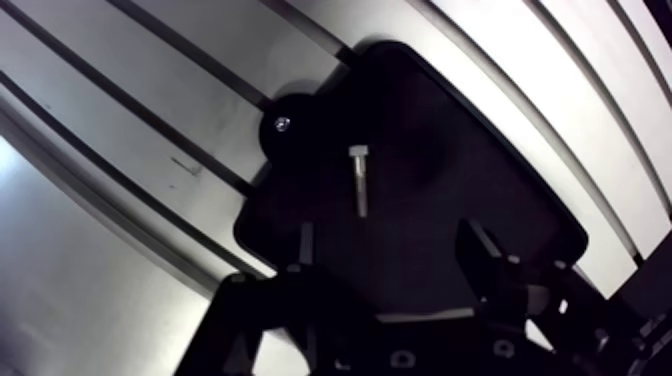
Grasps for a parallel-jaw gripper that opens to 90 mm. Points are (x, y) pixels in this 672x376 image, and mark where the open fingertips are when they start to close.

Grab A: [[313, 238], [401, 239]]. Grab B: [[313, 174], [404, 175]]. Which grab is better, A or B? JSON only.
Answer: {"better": "B", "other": "misses"}

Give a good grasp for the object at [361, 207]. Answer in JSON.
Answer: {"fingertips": [[334, 179], [384, 177]]}

